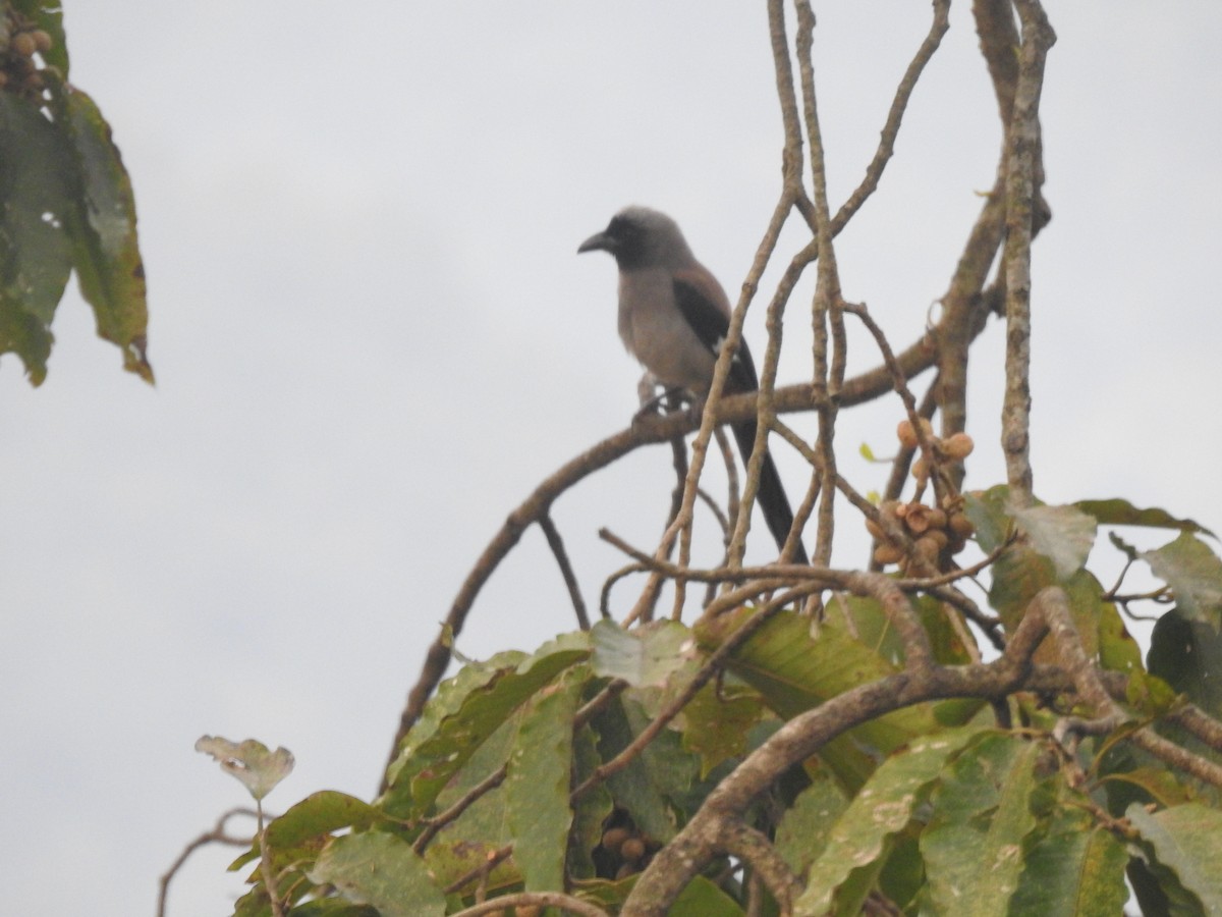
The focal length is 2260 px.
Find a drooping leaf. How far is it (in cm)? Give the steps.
Location: (104, 231)
Opposite edges: (77, 90), (146, 380)
Size in the image = √((146 − 77)² + (380 − 90)²) = 298 px
True size ≈ 27.7 cm
Depth = focal length × true size / size in the image = 2260 × 27.7 / 298 = 210.1 cm
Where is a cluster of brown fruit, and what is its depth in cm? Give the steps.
Location: (921, 516)
Opposite edges: (910, 571), (928, 421)
Size in the image = √((928 − 910)² + (571 − 421)²) = 151 px
True size ≈ 12.0 cm
Depth = focal length × true size / size in the image = 2260 × 12.0 / 151 = 179.6 cm
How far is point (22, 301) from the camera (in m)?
2.006
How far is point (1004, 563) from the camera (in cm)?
172.3
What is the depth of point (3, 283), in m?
2.023
